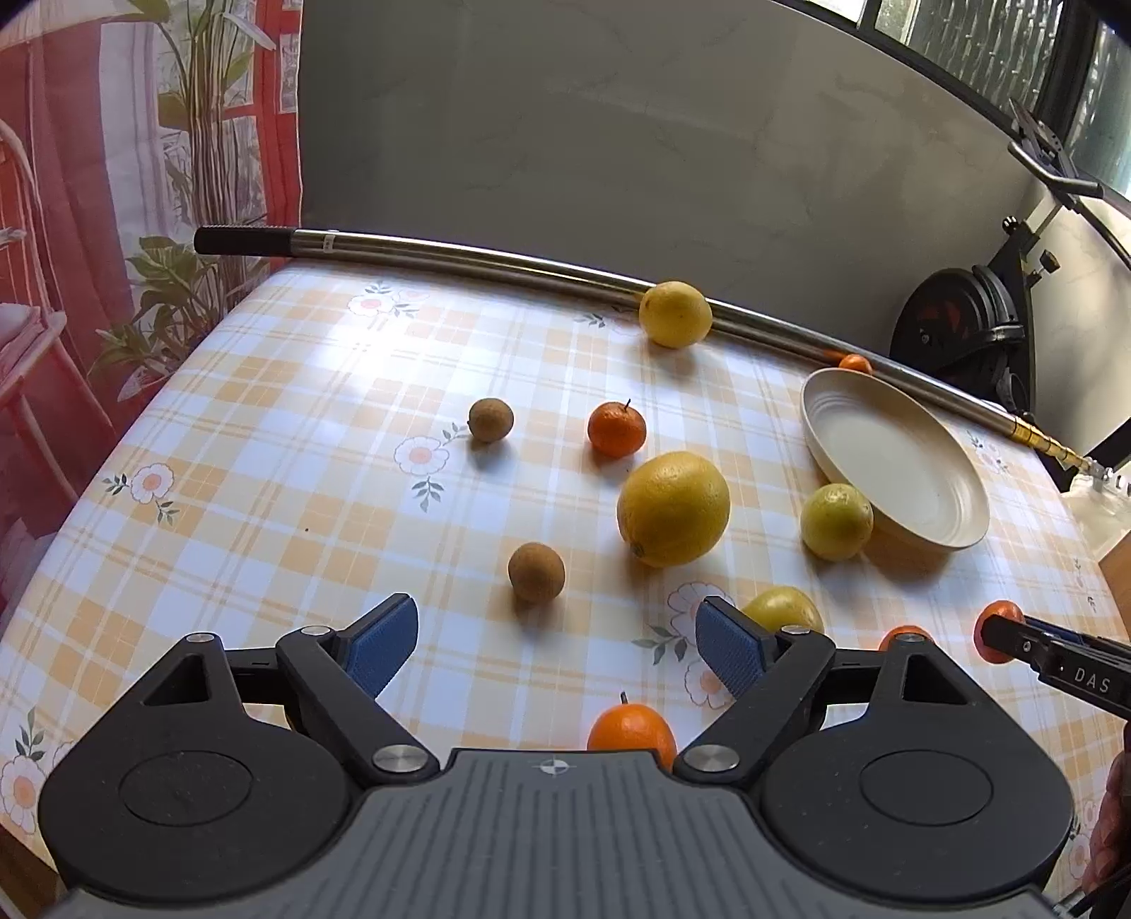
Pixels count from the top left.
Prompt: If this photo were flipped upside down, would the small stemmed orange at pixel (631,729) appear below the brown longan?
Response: No.

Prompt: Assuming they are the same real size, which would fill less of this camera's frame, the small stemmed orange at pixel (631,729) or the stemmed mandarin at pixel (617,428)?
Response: The stemmed mandarin.

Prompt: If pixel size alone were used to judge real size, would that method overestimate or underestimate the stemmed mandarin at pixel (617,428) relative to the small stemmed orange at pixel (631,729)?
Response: Underestimate.

